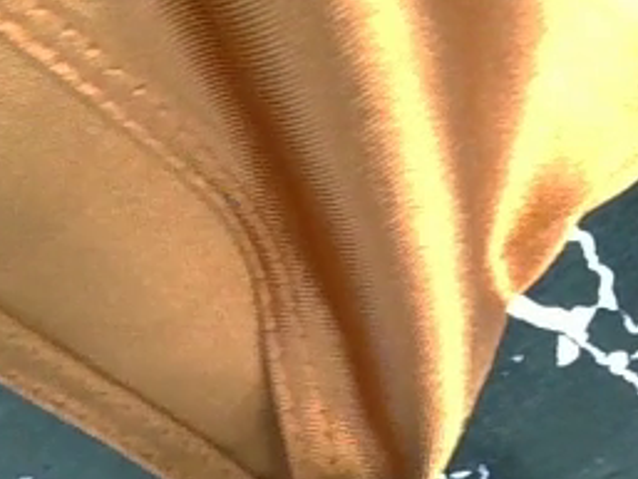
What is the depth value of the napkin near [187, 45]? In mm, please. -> 132 millimetres
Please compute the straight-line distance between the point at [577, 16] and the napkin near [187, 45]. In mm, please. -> 54 millimetres
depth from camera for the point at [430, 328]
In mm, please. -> 156 millimetres
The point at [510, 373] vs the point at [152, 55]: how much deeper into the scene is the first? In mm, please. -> 60 millimetres
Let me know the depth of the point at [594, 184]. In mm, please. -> 163 millimetres
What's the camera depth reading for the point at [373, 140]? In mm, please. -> 140 millimetres
